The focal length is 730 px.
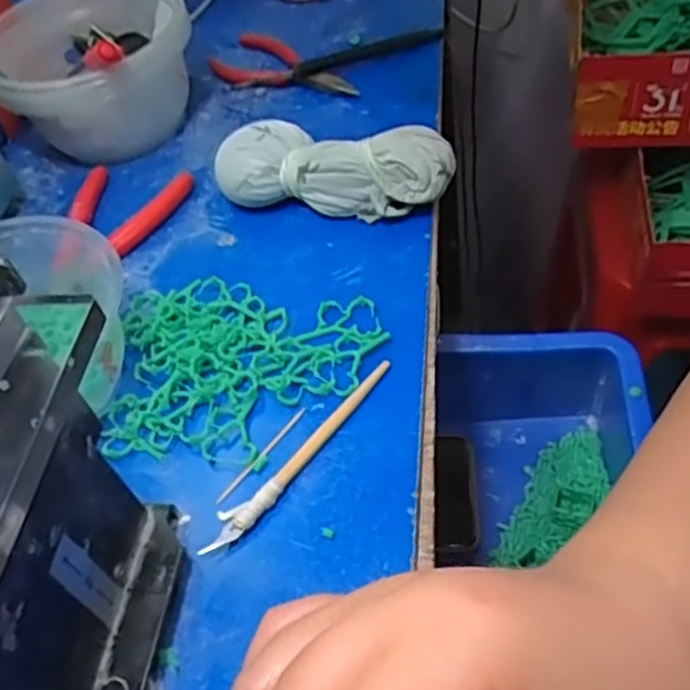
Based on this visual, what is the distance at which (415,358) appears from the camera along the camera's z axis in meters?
0.355

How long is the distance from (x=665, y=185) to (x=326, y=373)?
571mm

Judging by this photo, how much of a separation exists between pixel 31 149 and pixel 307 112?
0.203 meters

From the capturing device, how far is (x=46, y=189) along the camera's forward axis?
1.642ft

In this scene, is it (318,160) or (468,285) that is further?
(468,285)

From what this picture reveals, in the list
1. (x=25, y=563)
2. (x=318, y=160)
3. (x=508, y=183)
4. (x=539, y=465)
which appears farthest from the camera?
(x=508, y=183)

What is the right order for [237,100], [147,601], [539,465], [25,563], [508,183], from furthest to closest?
[508,183]
[237,100]
[539,465]
[147,601]
[25,563]

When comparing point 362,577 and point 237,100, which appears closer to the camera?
point 362,577

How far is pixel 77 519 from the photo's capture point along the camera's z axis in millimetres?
253

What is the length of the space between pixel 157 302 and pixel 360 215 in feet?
0.407

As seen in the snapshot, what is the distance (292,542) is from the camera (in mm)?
302

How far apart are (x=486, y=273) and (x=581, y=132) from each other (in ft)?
1.349

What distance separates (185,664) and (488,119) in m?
0.836

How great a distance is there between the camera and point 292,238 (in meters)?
0.428

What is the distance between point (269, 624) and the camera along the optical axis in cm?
19.8

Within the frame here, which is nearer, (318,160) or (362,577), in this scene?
(362,577)

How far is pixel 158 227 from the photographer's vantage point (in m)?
0.447

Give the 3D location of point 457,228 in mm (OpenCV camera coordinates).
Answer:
(161, -166, 1053)

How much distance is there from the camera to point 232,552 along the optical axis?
30.3 centimetres

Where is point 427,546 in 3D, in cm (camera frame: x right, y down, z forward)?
(3.4, 8.3, 29.7)

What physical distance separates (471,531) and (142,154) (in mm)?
329

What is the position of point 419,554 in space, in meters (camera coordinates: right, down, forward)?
(0.031, 0.086, 0.296)

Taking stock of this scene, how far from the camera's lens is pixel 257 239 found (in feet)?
1.412
